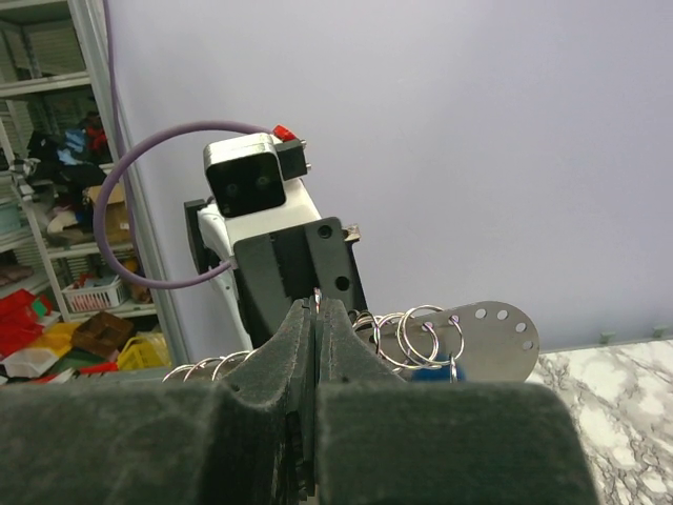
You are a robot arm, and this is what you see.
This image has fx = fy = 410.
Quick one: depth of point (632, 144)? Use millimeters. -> 705 mm
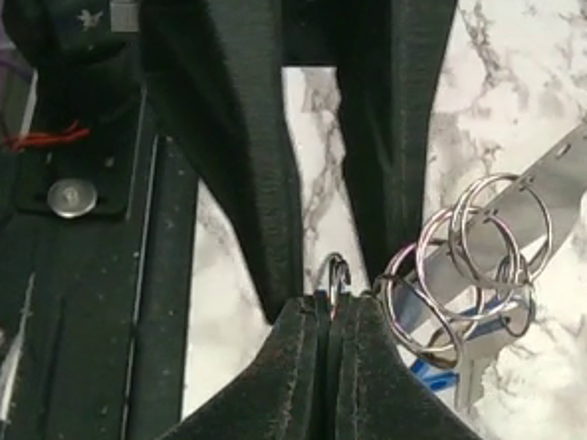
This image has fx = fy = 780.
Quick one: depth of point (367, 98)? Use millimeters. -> 169 mm
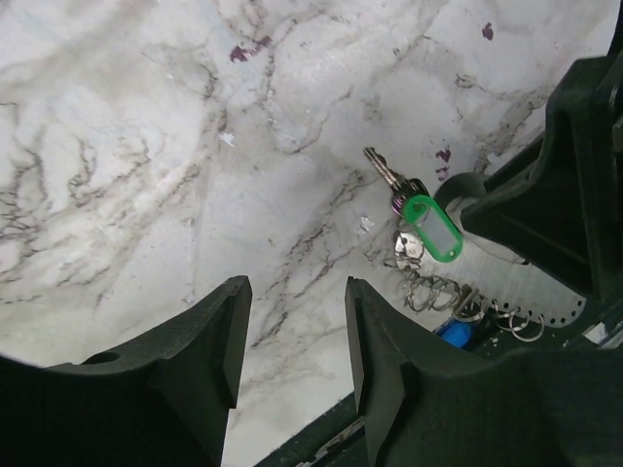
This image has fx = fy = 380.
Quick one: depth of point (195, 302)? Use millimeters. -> 225 mm
